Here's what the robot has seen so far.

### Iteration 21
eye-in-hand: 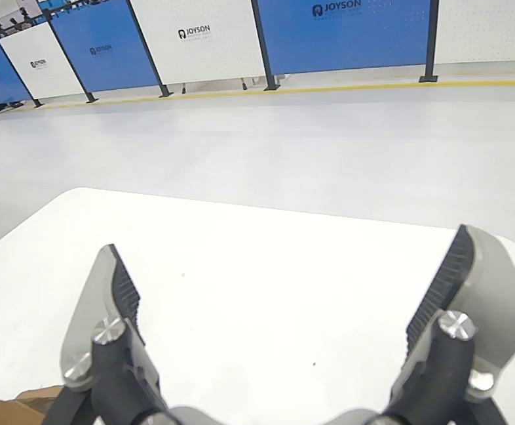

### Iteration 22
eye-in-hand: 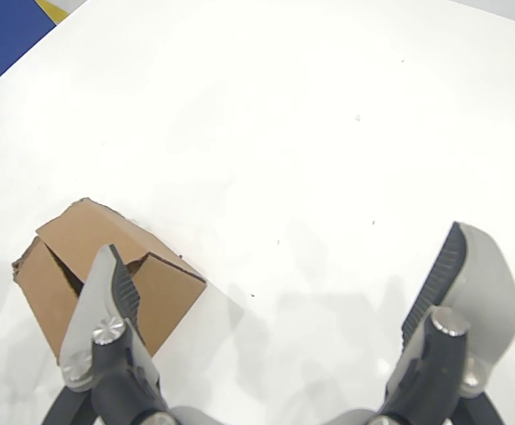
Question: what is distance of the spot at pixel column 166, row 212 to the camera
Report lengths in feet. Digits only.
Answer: 1.0

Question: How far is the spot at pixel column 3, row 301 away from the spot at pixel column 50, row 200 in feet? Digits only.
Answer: 0.4

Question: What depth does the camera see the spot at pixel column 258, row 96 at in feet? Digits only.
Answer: 1.1

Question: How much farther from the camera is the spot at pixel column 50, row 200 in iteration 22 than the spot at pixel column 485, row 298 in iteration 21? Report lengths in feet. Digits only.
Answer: 0.9

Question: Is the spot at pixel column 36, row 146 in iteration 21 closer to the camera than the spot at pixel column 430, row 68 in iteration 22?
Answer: no

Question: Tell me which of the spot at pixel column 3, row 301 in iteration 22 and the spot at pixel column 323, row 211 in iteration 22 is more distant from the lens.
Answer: spot at pixel column 3, row 301 in iteration 22

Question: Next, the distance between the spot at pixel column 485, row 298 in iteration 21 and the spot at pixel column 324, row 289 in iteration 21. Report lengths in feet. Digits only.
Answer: 1.2

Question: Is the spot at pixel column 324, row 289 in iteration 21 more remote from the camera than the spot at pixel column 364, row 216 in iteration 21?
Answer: no

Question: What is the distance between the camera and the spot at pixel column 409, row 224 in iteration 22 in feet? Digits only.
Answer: 0.8

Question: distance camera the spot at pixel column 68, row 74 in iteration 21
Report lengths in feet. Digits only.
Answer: 15.2

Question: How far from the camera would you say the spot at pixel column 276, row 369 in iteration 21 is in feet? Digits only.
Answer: 1.2

